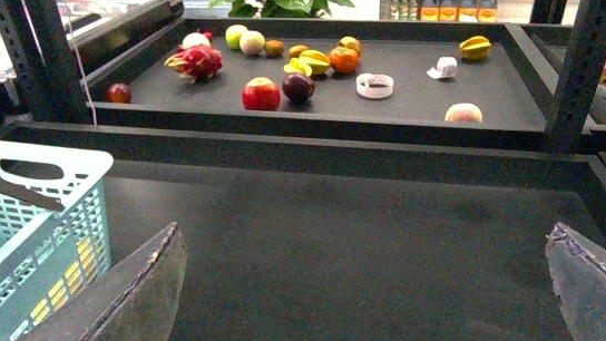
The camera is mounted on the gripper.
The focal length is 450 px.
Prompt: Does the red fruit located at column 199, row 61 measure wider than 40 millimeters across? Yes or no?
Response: yes

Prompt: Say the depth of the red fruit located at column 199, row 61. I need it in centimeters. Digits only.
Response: 124.7

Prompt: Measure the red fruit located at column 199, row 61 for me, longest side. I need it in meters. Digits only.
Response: 0.135

